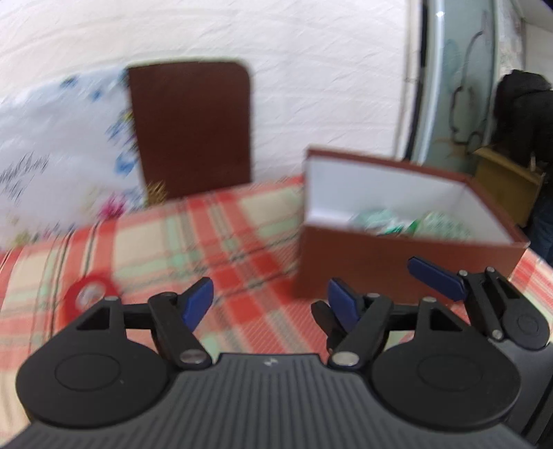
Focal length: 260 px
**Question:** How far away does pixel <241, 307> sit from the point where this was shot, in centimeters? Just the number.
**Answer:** 24.9

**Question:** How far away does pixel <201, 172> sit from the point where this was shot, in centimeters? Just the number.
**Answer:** 42.3

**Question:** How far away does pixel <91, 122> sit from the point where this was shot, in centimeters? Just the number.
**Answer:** 29.2

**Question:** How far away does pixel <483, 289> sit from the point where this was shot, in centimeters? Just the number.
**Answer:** 11.8

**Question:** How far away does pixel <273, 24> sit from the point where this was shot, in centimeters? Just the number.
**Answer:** 36.2

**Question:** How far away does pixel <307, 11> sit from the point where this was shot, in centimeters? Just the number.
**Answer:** 37.1

